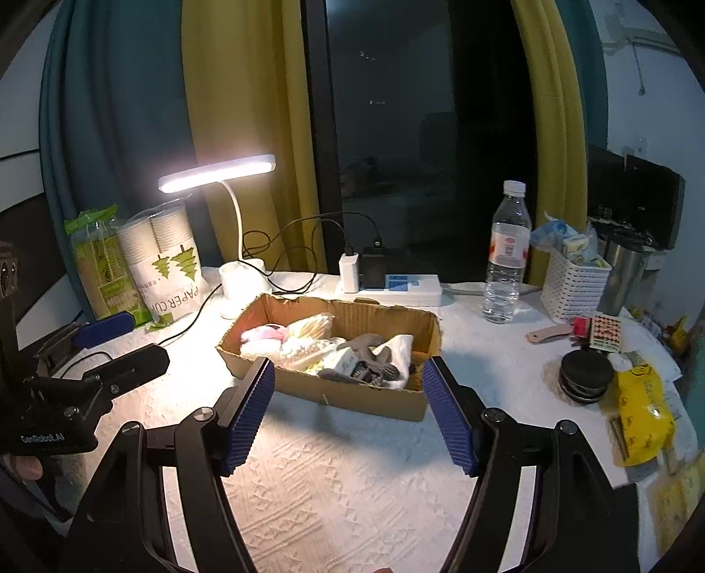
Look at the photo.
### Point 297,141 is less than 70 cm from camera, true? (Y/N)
Y

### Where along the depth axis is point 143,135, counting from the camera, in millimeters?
It's about 450 mm away.

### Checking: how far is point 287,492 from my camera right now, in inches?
Approximately 8.1 in.

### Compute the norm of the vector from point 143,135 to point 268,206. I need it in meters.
About 0.406 m apart.

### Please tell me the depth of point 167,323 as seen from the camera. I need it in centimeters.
44.5 cm from the camera.

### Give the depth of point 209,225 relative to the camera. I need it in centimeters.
62.8 cm from the camera.

